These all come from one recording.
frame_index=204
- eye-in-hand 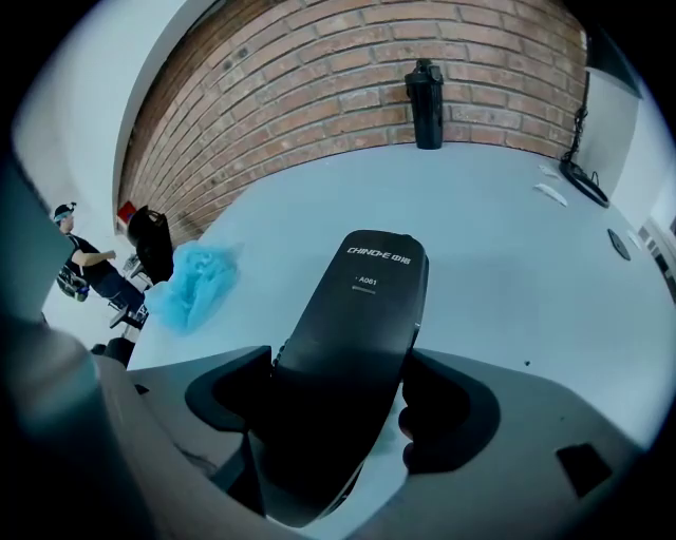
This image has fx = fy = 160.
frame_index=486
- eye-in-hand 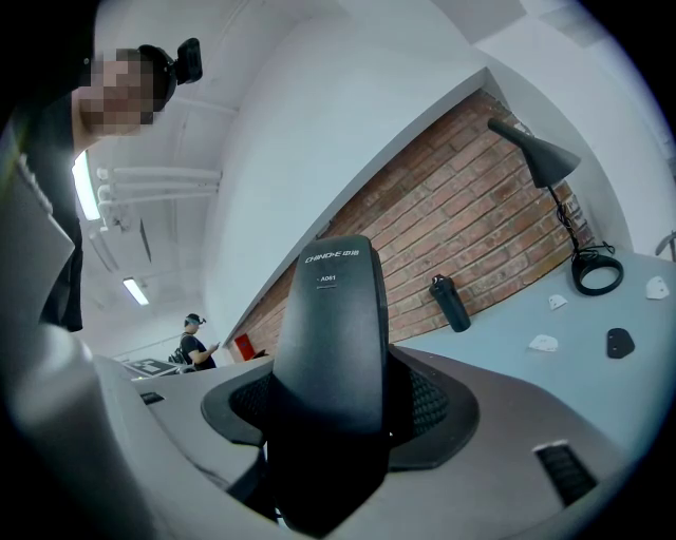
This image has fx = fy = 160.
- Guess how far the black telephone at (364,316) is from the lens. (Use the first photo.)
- 9.1 cm
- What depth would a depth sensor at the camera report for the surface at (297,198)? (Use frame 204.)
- 30.1 cm
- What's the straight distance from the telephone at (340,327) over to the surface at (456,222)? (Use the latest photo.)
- 59.8 cm
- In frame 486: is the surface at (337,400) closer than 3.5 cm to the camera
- nope
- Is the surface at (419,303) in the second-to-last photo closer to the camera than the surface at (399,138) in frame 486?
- yep
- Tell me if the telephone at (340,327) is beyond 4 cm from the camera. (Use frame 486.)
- yep
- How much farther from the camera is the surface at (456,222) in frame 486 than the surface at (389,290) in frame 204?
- 37.5 cm
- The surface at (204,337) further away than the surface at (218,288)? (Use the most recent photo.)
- yep
